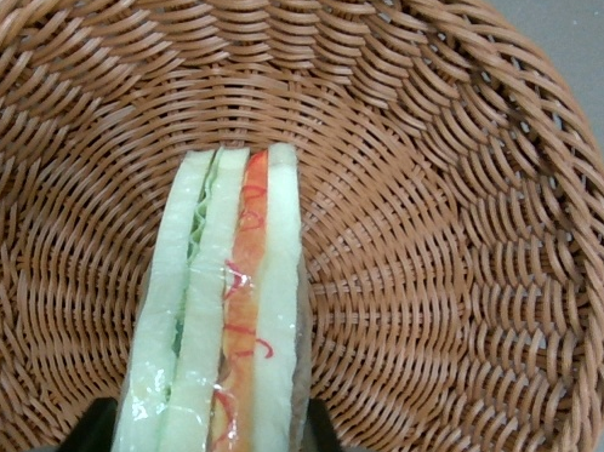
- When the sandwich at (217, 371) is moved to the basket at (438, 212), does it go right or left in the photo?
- right
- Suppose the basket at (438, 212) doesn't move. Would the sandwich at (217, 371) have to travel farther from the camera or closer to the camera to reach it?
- farther
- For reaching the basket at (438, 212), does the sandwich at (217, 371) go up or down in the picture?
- up
